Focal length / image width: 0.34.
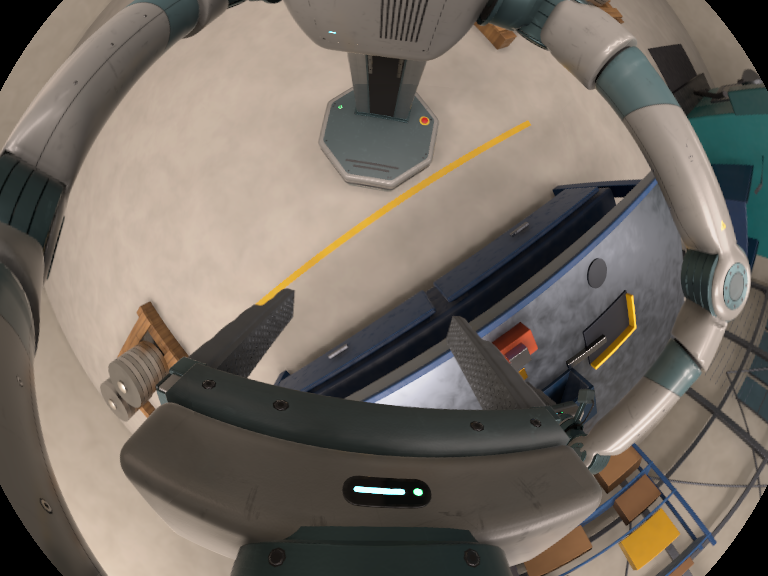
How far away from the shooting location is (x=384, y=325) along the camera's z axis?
1.198m

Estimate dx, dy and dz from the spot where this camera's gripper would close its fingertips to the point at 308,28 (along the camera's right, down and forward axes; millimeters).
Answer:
(-116, -452, 56)

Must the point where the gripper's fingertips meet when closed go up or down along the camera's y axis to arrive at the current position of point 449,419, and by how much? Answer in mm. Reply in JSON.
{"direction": "down", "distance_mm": 17}

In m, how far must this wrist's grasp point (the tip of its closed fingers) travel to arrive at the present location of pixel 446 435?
0.146

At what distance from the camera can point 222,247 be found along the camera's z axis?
55.60 inches

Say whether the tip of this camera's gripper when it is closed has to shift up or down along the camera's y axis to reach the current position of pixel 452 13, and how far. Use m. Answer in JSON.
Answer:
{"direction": "up", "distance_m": 0.394}

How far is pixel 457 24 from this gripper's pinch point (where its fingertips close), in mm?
418

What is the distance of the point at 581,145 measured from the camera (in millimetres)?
1293

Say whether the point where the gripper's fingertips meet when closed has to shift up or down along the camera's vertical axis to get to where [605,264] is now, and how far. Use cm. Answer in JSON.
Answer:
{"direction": "up", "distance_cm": 10.1}

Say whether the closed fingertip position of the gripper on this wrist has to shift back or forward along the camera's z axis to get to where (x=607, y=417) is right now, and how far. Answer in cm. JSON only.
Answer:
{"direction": "forward", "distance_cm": 4.8}

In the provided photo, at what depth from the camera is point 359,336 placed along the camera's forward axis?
1.274 meters

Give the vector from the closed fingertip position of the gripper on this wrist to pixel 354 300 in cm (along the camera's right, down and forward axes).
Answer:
(-16.6, 5.1, 132.6)

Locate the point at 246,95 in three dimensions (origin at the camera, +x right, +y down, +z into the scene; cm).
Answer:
(-86.6, -121.2, 115.9)

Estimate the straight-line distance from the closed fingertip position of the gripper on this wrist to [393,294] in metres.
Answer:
1.327

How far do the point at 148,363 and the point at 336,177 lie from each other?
6.026 feet

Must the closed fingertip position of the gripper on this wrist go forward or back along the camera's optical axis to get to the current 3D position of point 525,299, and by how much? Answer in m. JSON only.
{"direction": "forward", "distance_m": 0.436}

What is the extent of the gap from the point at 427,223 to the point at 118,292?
2633mm

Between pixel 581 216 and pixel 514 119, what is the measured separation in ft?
2.713

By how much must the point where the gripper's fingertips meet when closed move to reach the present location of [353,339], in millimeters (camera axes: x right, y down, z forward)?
(-145, 236, 1082)

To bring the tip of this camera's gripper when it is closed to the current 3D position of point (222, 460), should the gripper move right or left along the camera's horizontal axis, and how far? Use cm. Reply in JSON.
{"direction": "left", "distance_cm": 2.6}
